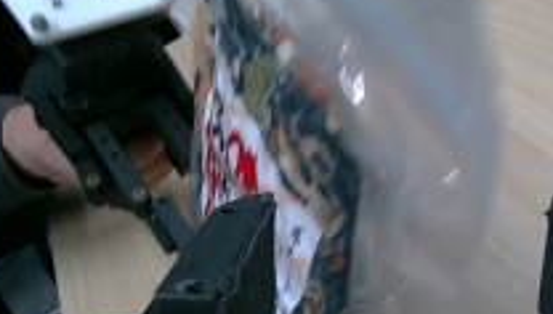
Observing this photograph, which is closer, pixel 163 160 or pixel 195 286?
pixel 195 286

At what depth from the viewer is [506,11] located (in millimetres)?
410

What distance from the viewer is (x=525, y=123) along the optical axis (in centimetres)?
32.1

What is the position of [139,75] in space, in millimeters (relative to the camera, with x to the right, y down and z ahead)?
(-69, -41, 313)

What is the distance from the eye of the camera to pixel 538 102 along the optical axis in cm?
33.0

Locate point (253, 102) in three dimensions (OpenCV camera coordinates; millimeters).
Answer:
(-6, -15, 164)

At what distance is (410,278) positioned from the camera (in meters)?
0.27

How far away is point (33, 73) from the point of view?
31.1 cm

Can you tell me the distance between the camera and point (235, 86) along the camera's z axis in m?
0.17

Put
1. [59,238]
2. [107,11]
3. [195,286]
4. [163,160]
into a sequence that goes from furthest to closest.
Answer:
[59,238]
[163,160]
[107,11]
[195,286]

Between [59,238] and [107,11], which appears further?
[59,238]

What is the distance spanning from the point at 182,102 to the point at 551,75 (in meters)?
0.22

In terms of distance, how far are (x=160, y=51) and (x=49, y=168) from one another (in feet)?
0.41

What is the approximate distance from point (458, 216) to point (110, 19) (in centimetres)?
18.7

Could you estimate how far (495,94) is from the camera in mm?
345

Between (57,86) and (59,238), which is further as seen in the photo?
(59,238)

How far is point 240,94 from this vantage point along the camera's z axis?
0.17m

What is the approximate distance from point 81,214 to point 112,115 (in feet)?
0.59

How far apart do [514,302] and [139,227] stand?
26.2 cm

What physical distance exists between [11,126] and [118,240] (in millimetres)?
99

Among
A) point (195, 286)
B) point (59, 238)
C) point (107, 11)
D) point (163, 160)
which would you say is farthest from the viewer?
point (59, 238)

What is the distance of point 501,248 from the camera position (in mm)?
268

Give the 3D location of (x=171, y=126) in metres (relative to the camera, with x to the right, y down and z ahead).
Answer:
(-0.051, -0.015, 0.302)
